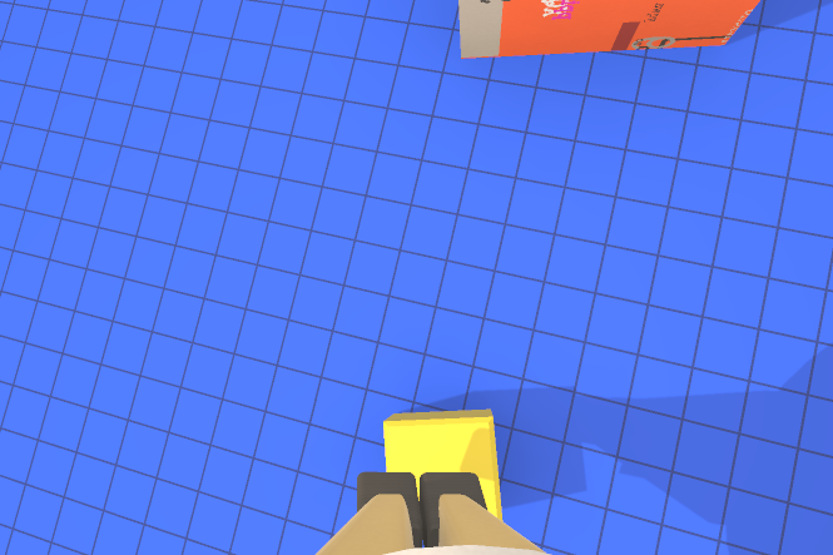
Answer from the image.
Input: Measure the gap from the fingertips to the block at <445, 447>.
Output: 2.1cm
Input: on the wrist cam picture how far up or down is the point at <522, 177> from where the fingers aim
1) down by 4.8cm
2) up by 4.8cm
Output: 2) up by 4.8cm
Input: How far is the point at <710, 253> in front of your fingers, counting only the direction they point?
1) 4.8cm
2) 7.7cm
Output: 1) 4.8cm
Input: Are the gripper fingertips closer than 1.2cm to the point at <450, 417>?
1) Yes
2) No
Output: 2) No
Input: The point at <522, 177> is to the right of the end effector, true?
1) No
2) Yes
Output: 2) Yes
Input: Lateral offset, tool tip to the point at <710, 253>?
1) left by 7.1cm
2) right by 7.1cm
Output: 2) right by 7.1cm
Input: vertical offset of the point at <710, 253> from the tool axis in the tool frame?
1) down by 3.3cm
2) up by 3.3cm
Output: 2) up by 3.3cm
